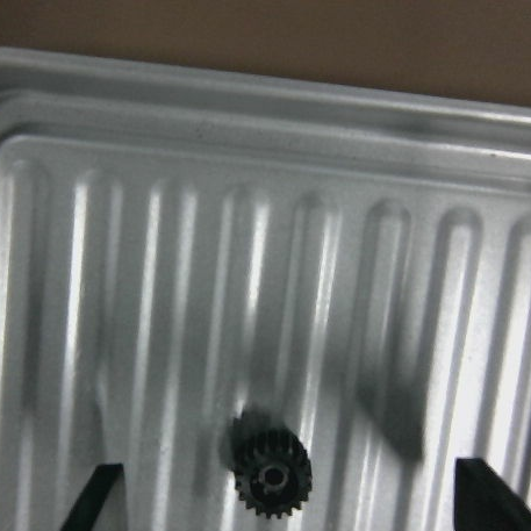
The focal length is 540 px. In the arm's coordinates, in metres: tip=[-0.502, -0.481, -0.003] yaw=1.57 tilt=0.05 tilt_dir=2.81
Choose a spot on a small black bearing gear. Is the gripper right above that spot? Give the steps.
Small black bearing gear: pixel (271, 461)
Where the gripper would land: (287, 477)
Gap right in the image ≈ -0.005 m
Gap up in the image ≈ 0.010 m
Image right, in the arm's axes = (cos(yaw), sin(yaw)) = (cos(1.57), sin(1.57)) = (0.001, 1.000)
Image up, in the arm's axes = (-sin(yaw), cos(yaw)) = (-1.000, 0.001)
Move = gap right · image right + gap up · image up = -0.005 · (0.001, 1.000) + 0.010 · (-1.000, 0.001) = (-0.010, -0.005) m
New position = tip + move = (-0.502, -0.481) + (-0.010, -0.005) = (-0.512, -0.486) m
Distance to move = √((-0.010)² + (-0.005)²) = 0.011 m
Lined up (within 0.02 m)? 0.011 < 0.02, so yes
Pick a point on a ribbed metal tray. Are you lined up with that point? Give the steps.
Ribbed metal tray: pixel (144, 252)
Where the gripper would land: (287, 477)
Gap right in the image ≈ -0.039 m
Gap up in the image ≈ 0.068 m
Image right, in the arm's axes = (cos(yaw), sin(yaw)) = (cos(1.57), sin(1.57)) = (0.001, 1.000)
Image up, in the arm's axes = (-sin(yaw), cos(yaw)) = (-1.000, 0.001)
Move = gap right · image right + gap up · image up = -0.039 · (0.001, 1.000) + 0.068 · (-1.000, 0.001) = (-0.068, -0.039) m
New position = tip + move = (-0.502, -0.481) + (-0.068, -0.039) = (-0.570, -0.520) m
Distance to move = √((-0.068)² + (-0.039)²) = 0.078 m
Lined up (within 0.02 m)? 0.078 ≥ 0.02, so no
